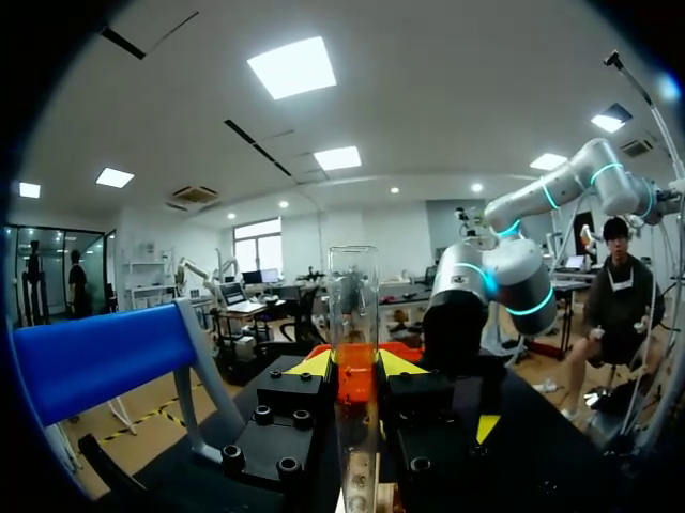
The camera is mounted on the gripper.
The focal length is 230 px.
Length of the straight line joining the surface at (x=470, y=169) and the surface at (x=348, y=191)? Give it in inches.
95.2 in
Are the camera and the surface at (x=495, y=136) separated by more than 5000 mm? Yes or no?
No
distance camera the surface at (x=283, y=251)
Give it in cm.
559.2 cm
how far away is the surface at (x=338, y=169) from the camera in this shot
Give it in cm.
348.5 cm
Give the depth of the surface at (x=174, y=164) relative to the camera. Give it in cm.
210.8 cm
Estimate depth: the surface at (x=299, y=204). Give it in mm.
4801 mm
